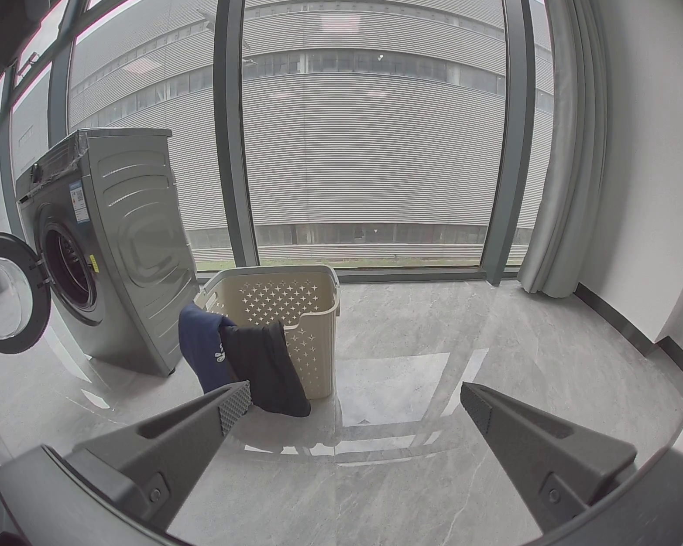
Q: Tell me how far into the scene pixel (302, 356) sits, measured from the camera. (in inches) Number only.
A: 21.9
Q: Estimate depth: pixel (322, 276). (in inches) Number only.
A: 27.9
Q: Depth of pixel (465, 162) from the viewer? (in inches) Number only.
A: 42.6
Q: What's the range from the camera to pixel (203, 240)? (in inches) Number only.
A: 49.2
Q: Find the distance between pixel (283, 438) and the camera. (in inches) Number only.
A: 21.3
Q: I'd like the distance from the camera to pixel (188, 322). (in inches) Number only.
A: 18.3
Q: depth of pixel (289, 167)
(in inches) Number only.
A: 42.9
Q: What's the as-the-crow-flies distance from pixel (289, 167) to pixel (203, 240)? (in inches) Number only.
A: 26.9
